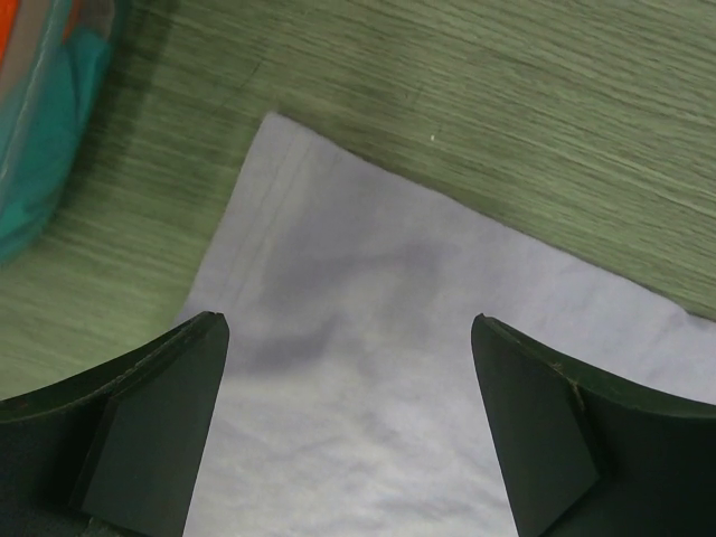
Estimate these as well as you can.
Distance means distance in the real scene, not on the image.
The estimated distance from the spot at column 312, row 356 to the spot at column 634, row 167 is 15.4 cm.
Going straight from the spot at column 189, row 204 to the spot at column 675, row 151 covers 19.7 cm.
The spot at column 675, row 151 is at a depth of 17.5 cm.
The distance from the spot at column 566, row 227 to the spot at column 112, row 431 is 17.2 cm.
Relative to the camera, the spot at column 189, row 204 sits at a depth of 17.8 cm.
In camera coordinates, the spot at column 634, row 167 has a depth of 17.6 cm.
